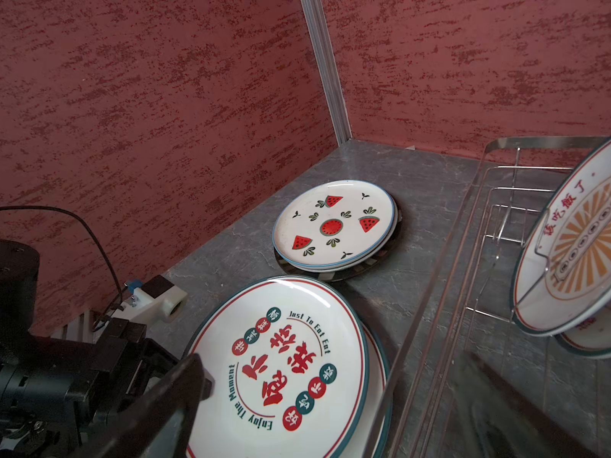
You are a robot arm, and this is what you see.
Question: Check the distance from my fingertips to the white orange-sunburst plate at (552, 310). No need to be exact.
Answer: 23 centimetres

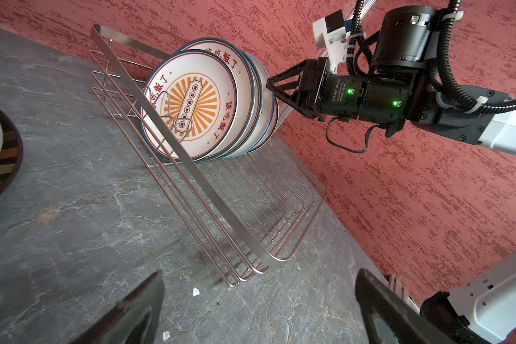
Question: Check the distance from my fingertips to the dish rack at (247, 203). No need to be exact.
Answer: 32 centimetres

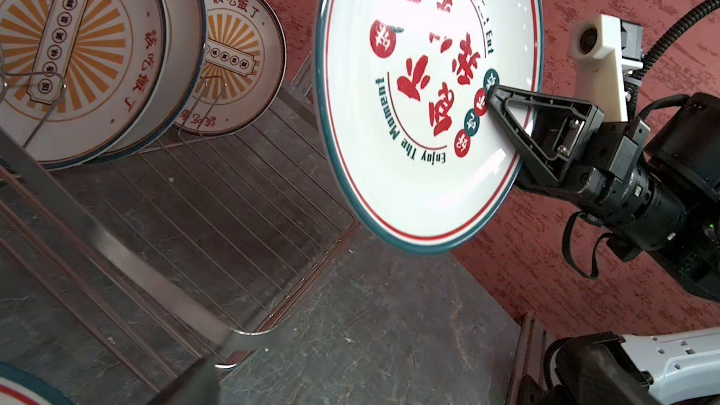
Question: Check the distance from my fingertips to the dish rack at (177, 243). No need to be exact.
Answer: 32 centimetres

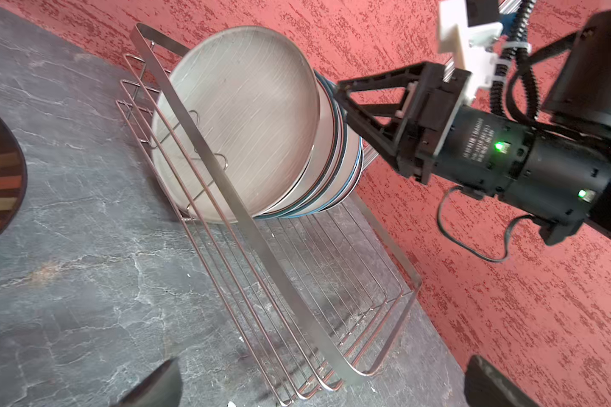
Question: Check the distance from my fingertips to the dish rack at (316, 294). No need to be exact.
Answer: 35 centimetres

